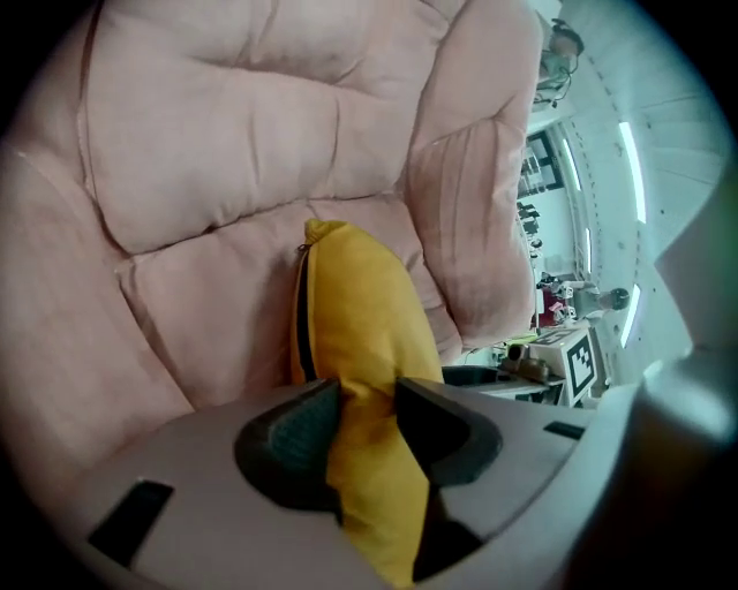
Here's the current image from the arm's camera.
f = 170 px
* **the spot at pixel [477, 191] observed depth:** 20.6 cm
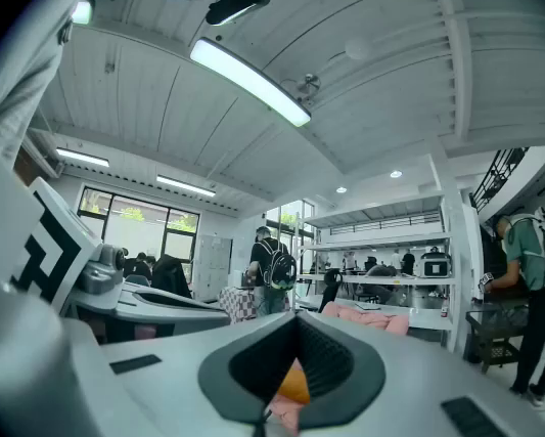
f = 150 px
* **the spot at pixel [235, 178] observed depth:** 321.8 cm
